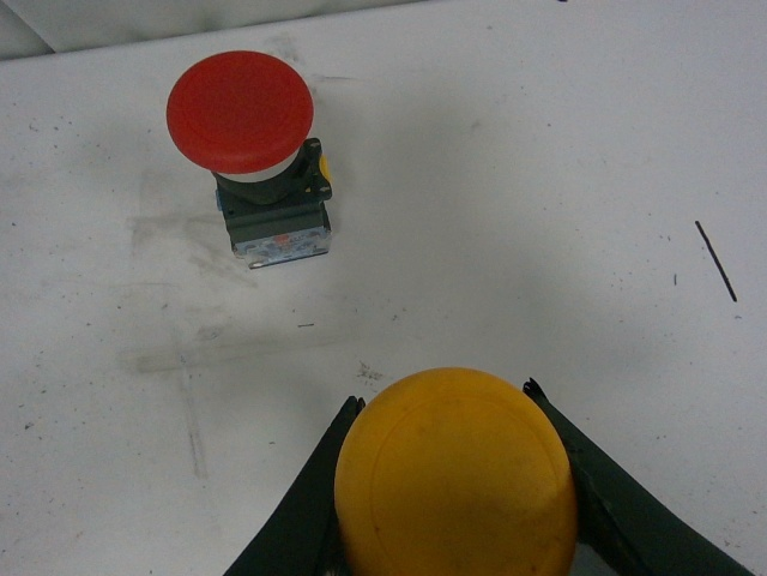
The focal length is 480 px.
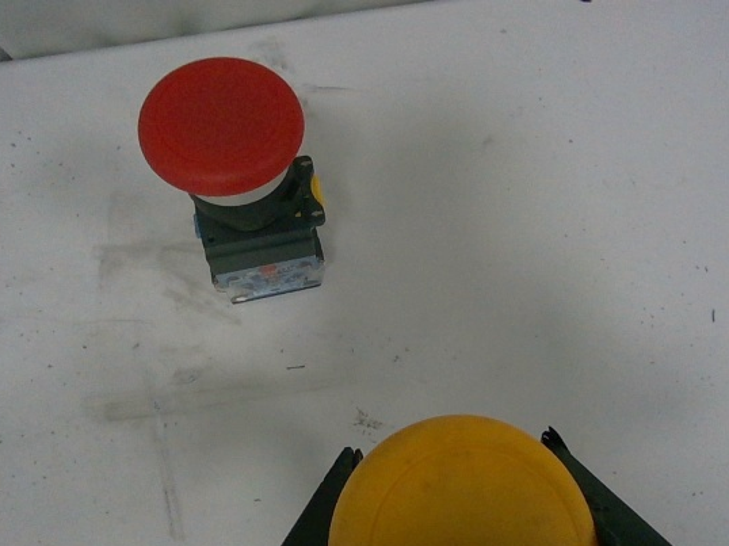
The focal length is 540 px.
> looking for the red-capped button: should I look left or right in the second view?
left
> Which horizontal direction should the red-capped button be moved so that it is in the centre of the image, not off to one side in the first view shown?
right
